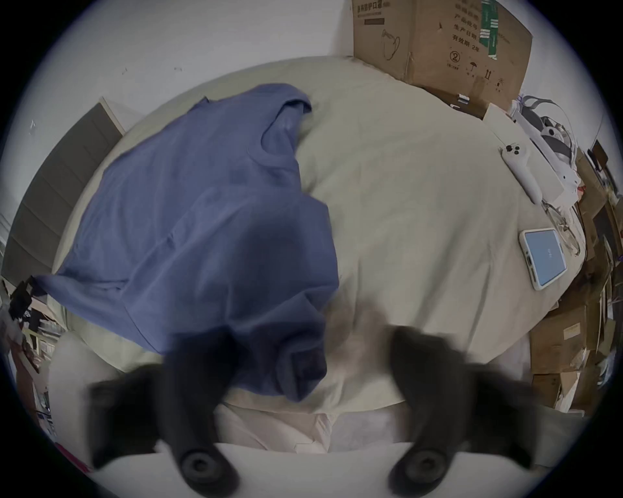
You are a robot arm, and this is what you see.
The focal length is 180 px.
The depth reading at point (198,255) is 0.13 meters.
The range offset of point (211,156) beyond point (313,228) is 0.06 meters.
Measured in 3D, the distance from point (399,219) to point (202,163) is 0.24 meters.
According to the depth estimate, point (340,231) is 0.15 meters from the camera.
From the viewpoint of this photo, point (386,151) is 0.19 meters away.
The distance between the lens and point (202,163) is 0.19 meters.
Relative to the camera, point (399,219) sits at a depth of 0.15 meters.
